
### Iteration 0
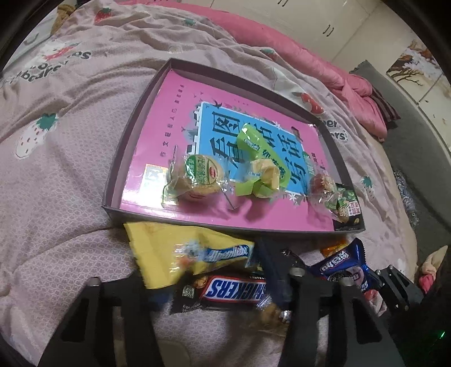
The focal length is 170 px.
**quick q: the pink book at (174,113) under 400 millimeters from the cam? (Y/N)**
Y.

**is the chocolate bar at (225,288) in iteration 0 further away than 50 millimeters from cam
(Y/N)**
Y.


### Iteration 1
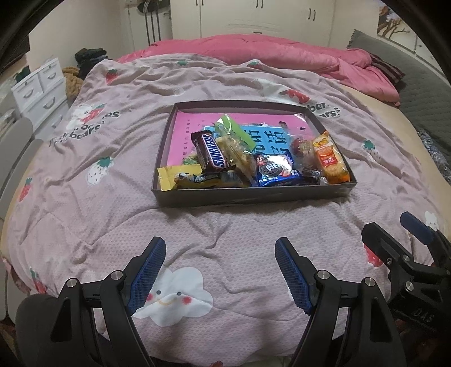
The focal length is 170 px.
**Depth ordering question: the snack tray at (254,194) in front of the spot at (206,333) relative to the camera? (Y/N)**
N.

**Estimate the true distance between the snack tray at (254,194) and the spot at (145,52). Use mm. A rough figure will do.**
952 millimeters.

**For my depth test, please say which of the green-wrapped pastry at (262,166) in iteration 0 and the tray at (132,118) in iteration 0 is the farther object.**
The green-wrapped pastry.

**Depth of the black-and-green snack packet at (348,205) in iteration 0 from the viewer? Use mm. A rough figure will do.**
193 millimeters.

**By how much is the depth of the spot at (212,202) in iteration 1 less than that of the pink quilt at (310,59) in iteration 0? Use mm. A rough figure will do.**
321 millimeters.

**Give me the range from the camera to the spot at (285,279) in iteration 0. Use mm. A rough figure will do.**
70 millimeters.

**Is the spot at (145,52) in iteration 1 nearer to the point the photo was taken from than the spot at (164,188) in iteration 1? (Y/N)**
N.

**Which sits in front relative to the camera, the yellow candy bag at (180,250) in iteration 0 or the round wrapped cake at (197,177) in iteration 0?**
The yellow candy bag.

